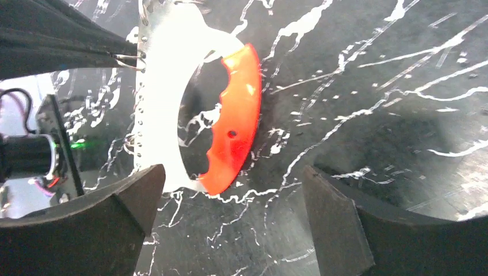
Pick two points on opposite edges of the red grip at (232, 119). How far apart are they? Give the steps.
Real size: about 2.6 cm
Opposite edges: (219, 117), (256, 124)
Size in pixels = sqrt((256 - 219)^2 + (124 - 117)^2) = 38 px
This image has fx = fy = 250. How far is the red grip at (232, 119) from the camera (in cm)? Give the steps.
Depth = focal length * real size / size in pixels = 250 * 2.6 / 38 = 17.1 cm
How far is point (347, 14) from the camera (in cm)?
14.6
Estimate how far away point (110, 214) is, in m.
0.089
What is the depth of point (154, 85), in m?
0.168
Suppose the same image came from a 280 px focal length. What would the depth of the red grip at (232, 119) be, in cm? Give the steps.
Depth = focal length * real size / size in pixels = 280 * 2.6 / 38 = 19.2 cm
